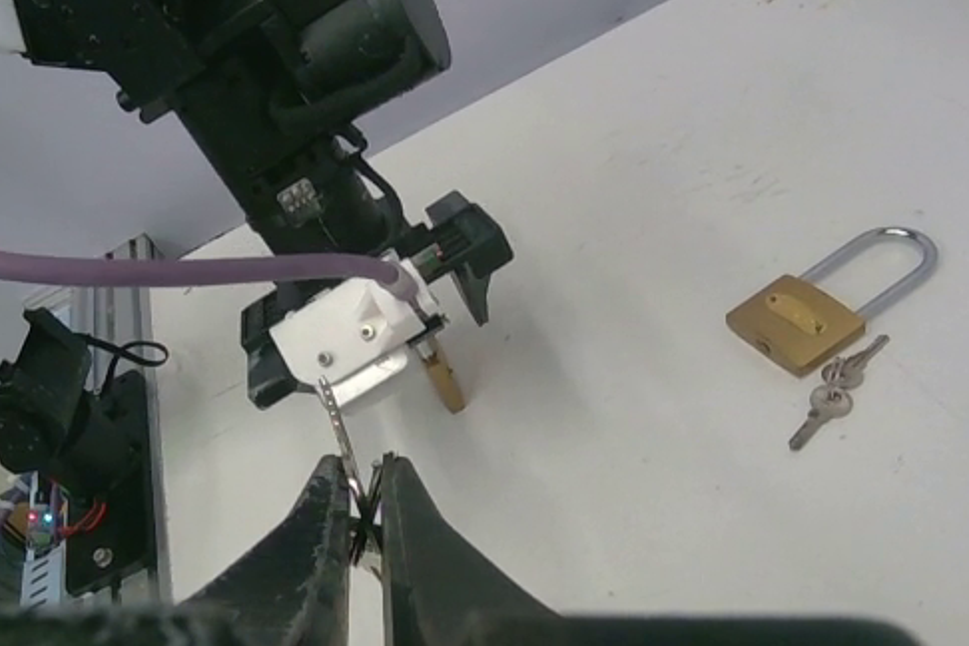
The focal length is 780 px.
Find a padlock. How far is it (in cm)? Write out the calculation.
Location: (800, 325)
Edges: (758, 349), (926, 237)
Span in pixels = √((926 − 758)² + (349 − 237)²) = 202 px
Actual span ≈ 12.1 cm
Distance = focal length × actual span ÷ span in pixels = 780 × 12.1 ÷ 202 = 46.7 cm
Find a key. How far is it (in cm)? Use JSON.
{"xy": [832, 403], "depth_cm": 41.0}
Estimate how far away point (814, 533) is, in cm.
37.6
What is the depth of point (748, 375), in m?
0.44
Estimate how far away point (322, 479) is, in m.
0.13
